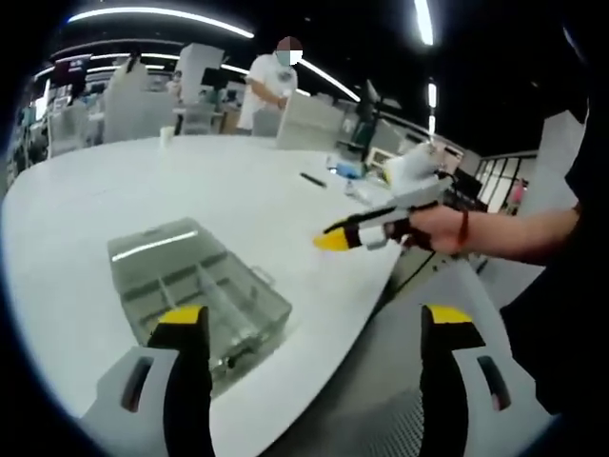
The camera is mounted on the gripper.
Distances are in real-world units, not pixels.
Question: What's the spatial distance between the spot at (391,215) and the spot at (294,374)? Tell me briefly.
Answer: roughly 22.6 cm

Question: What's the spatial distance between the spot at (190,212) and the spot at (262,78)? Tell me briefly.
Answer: roughly 140.6 cm

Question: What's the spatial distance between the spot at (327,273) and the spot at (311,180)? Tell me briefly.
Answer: roughly 47.9 cm

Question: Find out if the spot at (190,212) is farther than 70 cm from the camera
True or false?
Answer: False.

